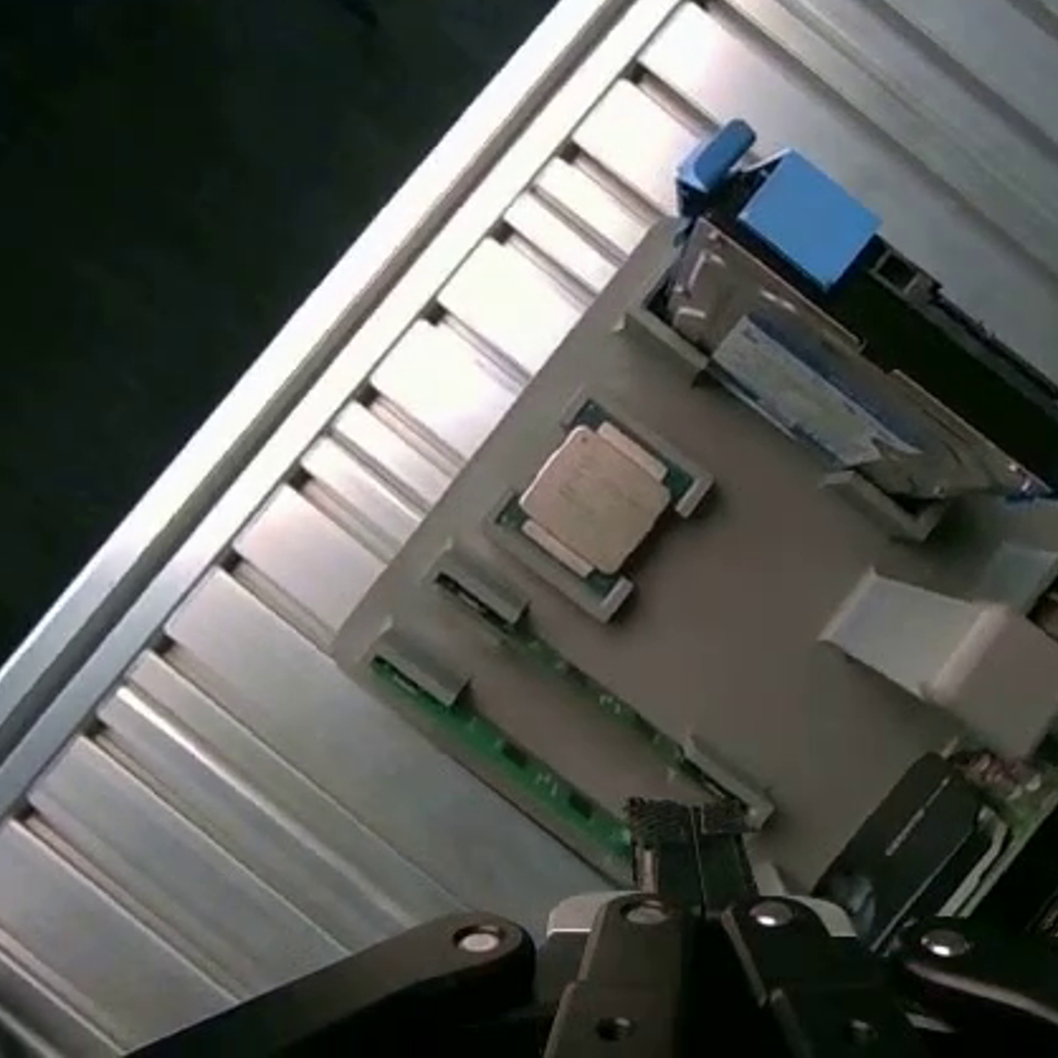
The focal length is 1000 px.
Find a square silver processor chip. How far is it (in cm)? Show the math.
Location: (598, 499)
Edge pixels: (562, 544), (636, 445)
Size in the image = √((636 − 562)² + (544 − 445)²) = 124 px
Physical size ≈ 4.4 cm
Distance from the camera = focal length × physical size / size in the image = 1000 × 4.4 / 124 = 35.5 cm
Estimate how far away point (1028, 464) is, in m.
0.22
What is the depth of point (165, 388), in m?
1.21
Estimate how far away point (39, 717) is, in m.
0.37
